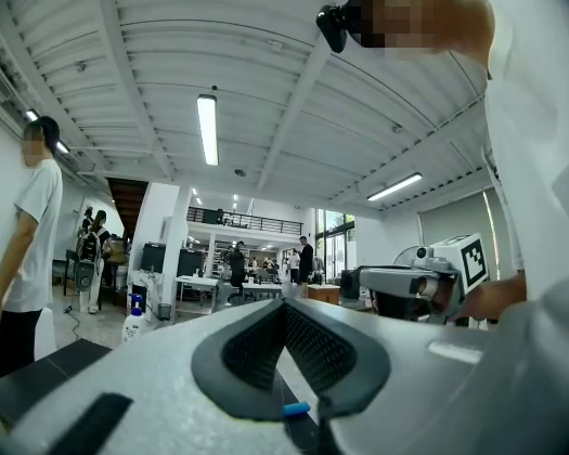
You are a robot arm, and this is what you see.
The range from the camera to point (x=410, y=139) is 183cm.
The actual distance between point (x=365, y=238) and point (x=426, y=234) is close to 176cm.
Of point (x=140, y=267) and point (x=426, y=234), the one farther from the camera is point (x=426, y=234).
